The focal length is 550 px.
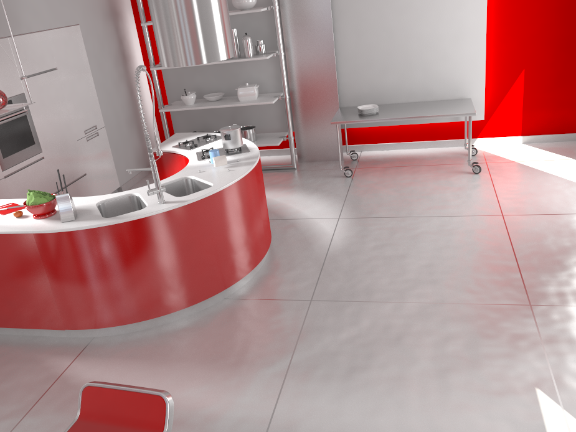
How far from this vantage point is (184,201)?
3795 millimetres

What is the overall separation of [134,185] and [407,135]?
3604 mm

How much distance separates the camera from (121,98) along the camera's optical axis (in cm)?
699

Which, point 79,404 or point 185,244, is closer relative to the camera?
point 79,404

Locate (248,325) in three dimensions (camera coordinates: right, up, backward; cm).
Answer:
(-28, -77, -389)

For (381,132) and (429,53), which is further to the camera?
(381,132)

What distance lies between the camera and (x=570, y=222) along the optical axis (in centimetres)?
477

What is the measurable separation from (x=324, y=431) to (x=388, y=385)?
0.50 metres

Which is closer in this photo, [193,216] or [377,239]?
[193,216]

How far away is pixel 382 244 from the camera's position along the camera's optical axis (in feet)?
15.8

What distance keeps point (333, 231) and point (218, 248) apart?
1.43 meters

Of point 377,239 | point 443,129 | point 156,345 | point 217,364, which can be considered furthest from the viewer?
point 443,129

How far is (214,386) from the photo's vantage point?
3.32 m

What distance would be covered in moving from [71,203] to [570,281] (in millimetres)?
3512

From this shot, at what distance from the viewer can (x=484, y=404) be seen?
9.65ft

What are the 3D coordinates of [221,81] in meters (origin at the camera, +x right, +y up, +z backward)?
(-0.85, 1.73, -7.11)

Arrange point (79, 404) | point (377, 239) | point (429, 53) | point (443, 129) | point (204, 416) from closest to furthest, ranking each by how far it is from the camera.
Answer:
point (79, 404) → point (204, 416) → point (377, 239) → point (429, 53) → point (443, 129)

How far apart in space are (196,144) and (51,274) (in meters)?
1.89

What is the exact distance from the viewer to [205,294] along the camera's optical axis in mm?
4082

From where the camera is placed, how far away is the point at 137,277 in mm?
3795

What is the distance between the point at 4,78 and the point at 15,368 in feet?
9.01

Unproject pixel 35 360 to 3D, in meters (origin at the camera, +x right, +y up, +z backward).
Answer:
(-1.74, -1.00, -3.78)

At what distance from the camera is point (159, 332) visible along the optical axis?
3.93 meters
